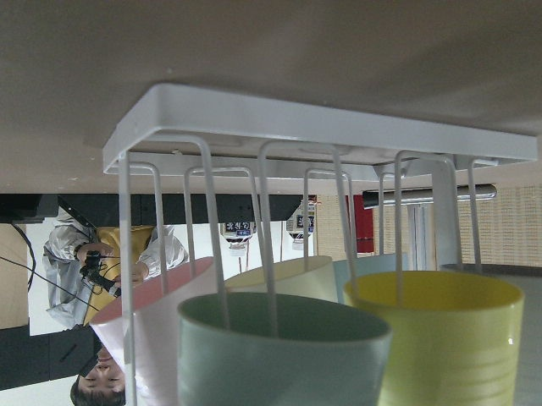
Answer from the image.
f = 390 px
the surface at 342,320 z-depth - 169 mm
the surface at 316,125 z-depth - 151 mm
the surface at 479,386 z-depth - 143 mm
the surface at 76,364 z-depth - 1042 mm
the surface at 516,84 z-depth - 135 mm
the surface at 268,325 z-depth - 175 mm
